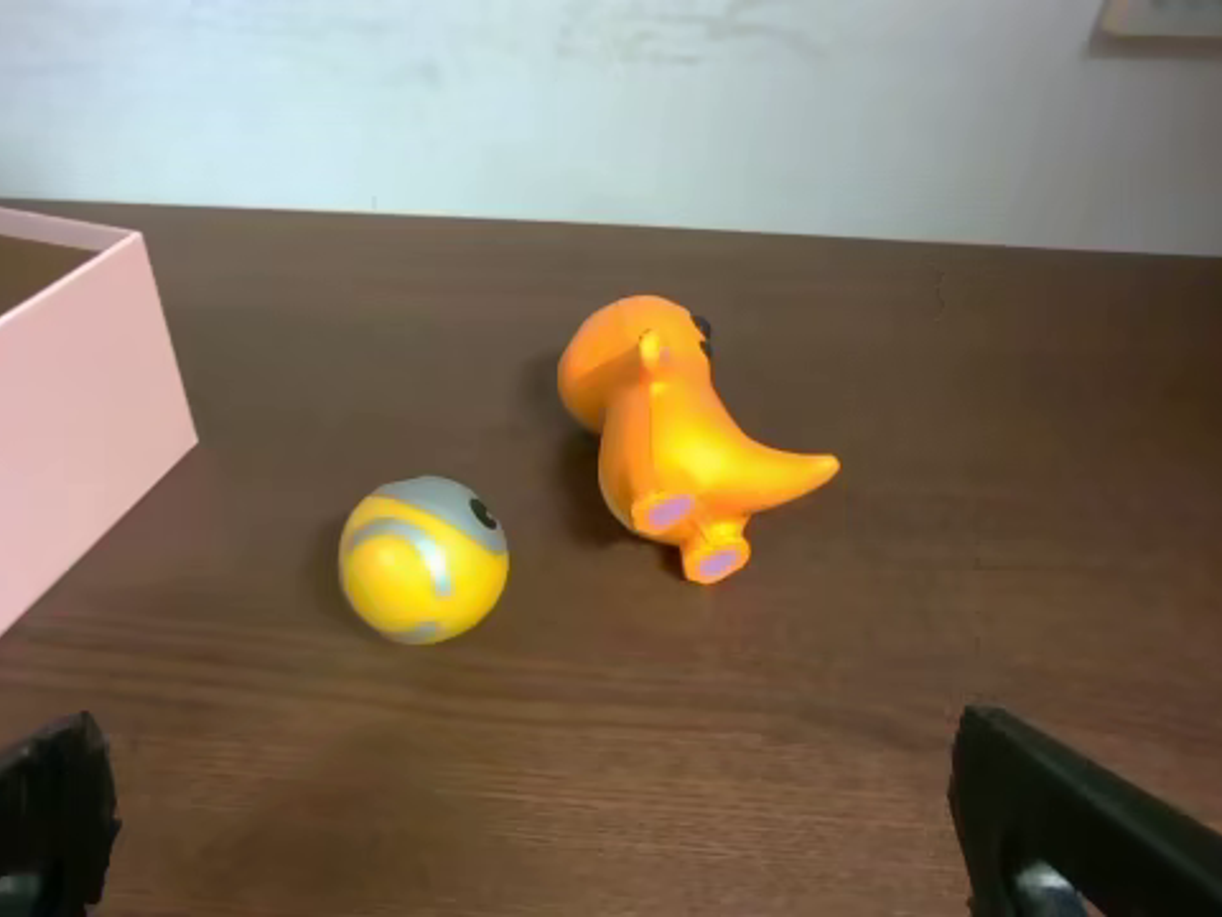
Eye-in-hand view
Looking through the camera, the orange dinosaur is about 30.9 cm away.
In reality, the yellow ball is 5.8 cm wide.
